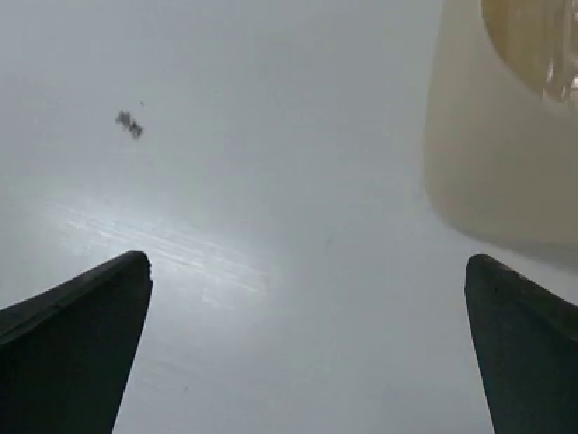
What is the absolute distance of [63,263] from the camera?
0.47 metres

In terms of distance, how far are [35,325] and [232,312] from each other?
35.5 centimetres

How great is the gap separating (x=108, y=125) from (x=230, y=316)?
202mm

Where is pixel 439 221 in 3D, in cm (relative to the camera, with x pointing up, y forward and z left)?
(-0.3, 44.2, -12.3)

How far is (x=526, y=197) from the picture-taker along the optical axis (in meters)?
0.30

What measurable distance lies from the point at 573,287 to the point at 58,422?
0.41m

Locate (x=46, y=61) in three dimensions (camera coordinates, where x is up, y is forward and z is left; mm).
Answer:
(145, 518, 224)

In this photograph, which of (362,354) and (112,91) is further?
(112,91)

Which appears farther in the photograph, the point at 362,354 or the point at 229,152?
the point at 229,152

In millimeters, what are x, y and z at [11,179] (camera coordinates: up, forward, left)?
(34, 496, 242)

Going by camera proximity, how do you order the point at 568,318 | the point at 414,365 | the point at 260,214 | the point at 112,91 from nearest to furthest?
1. the point at 568,318
2. the point at 414,365
3. the point at 260,214
4. the point at 112,91

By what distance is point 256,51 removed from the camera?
0.49m

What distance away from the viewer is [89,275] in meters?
0.13

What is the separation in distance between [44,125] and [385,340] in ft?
1.15

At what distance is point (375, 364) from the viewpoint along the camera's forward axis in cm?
42.5

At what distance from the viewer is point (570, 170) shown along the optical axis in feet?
0.80

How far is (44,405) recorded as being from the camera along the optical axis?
100 mm

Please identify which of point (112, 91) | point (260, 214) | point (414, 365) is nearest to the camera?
point (414, 365)

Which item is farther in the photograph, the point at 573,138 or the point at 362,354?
the point at 362,354

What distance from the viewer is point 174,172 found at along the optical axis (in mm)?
479

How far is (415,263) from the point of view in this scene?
438 mm

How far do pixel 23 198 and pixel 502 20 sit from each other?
16.59 inches

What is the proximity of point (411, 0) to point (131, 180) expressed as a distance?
298 mm
